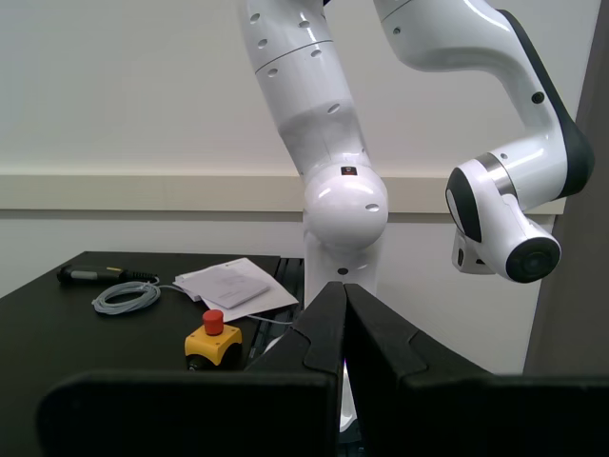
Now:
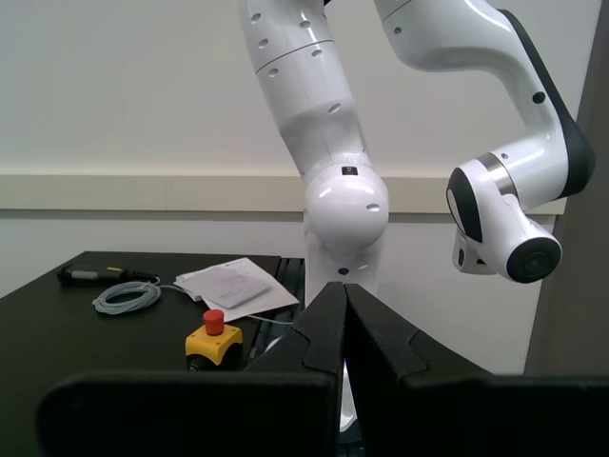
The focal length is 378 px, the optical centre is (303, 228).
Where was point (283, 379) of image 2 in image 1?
on the gripper
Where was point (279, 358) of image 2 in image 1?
on the gripper
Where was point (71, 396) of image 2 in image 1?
on the gripper
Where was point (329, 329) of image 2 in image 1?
on the gripper
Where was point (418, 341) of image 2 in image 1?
on the gripper
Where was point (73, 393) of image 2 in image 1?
on the gripper
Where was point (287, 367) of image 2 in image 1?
on the gripper
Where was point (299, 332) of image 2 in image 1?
on the gripper
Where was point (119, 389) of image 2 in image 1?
on the gripper
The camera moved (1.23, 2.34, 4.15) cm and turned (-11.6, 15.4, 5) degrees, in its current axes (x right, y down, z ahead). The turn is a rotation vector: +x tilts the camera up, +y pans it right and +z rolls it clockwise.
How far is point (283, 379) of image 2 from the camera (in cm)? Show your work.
Same point in image 1: it moves with the camera, so can't triangulate
Depth by eye ~ 3.8 cm
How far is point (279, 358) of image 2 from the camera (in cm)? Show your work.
Same point in image 1: it moves with the camera, so can't triangulate
Depth by eye ~ 6.5 cm
